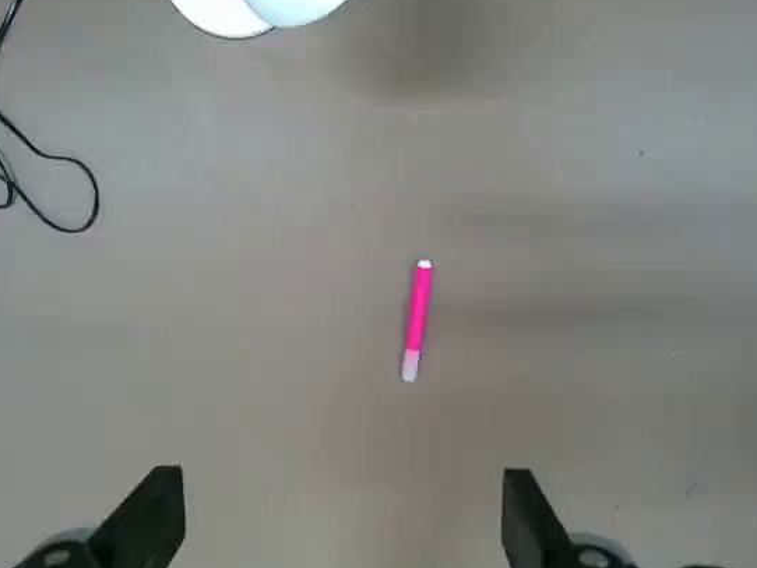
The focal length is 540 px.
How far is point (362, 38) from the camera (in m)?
0.528
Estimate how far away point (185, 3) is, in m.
0.516
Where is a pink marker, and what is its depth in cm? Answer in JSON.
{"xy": [423, 268], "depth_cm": 57.1}
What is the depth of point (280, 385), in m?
0.607
